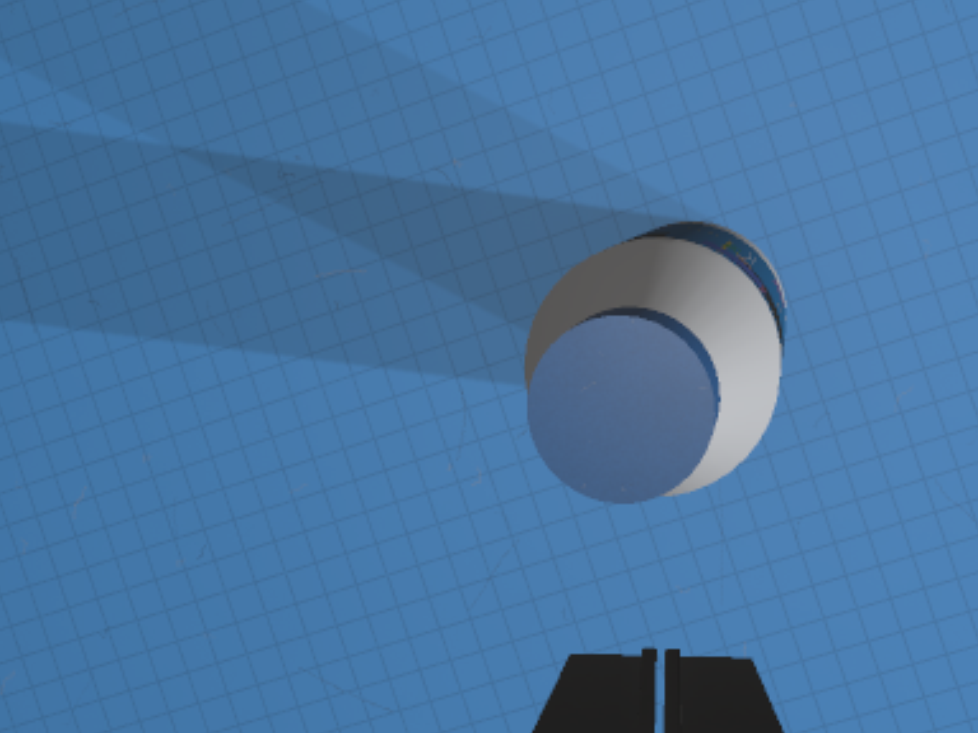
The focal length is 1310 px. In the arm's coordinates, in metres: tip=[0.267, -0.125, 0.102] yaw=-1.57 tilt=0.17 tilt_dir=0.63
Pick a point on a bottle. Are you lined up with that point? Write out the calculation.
Bottle: at (648, 370)
Where the gripper would land: (732, 427)
Gap right in the image ≈ -0.012 m
Gap up in the image ≈ 0.013 m
Image right, in the arm's axes = (cos(yaw), sin(yaw)) = (cos(-1.57), sin(-1.57)) = (0.001, -1.000)
Image up, in the arm's axes = (-sin(yaw), cos(yaw)) = (1.000, 0.001)
Move = gap right · image right + gap up · image up = -0.012 · (0.001, -1.000) + 0.013 · (1.000, 0.001) = (0.013, 0.012) m
Target = tip + move = (0.267, -0.125) + (0.013, 0.012) = (0.280, -0.113) m
Length of the move = √(0.013² + 0.012²) = 0.018 m
Lined up (within 0.02 m)? 0.018 < 0.02, so yes
